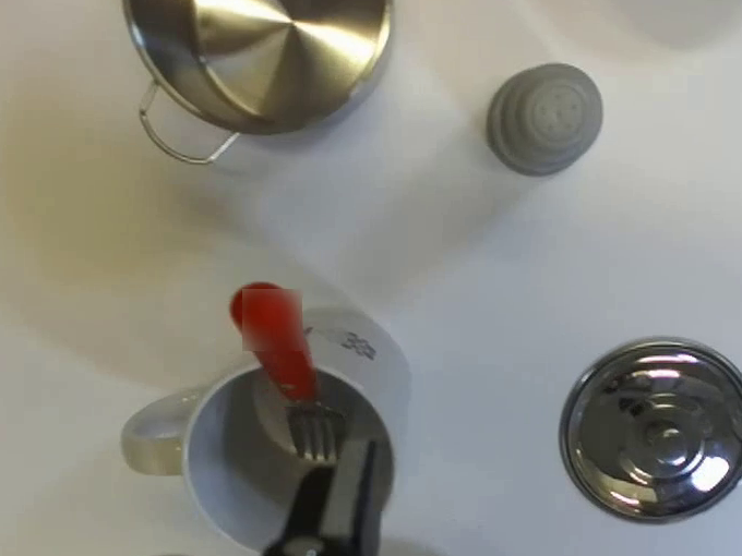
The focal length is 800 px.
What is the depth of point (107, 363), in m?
0.394
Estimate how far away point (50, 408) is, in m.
0.400
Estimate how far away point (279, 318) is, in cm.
21.4
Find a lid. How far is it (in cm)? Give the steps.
Pixel: (661, 428)
Opposite edges: (659, 338), (659, 522)
Size in the image = 522 - 338 = 184 px
Physical size ~ 9.5 cm
Distance from the camera = focal length * physical size / size in the image = 800 * 9.5 / 184 = 41.3 cm
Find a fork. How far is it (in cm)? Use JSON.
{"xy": [294, 372], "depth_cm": 24.8}
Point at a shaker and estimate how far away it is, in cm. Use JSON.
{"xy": [548, 120], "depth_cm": 28.7}
